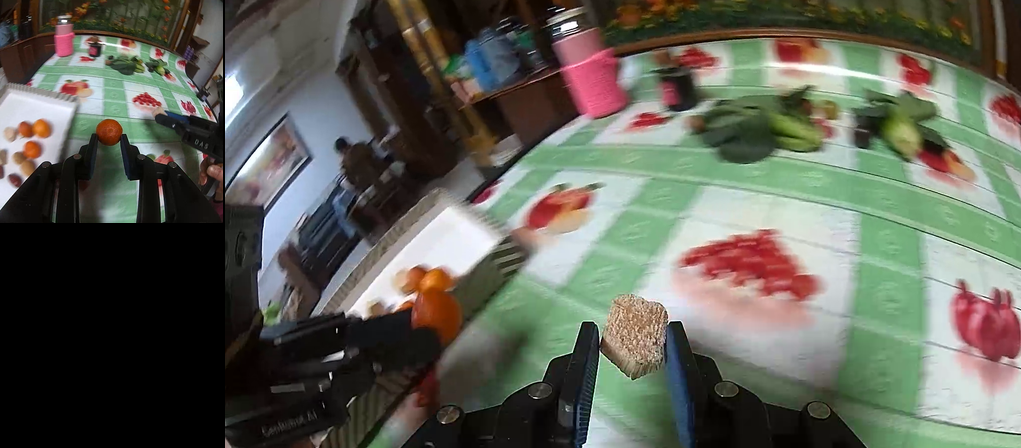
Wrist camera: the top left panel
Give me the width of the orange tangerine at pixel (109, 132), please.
3.1 centimeters.
